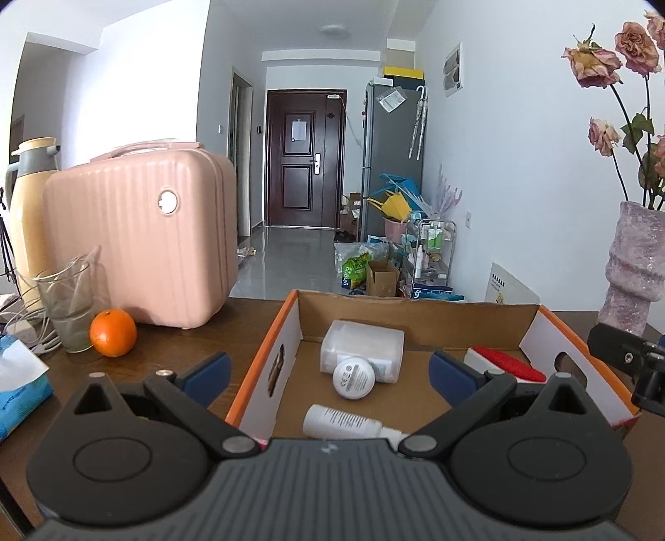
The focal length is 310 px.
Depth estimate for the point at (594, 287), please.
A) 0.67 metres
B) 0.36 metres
A
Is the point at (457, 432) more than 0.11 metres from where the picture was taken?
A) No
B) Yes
A
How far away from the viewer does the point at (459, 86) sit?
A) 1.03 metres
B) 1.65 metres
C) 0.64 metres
B
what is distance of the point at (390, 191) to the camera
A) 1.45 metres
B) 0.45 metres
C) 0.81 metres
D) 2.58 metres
D
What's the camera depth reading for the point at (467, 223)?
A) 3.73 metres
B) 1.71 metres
B
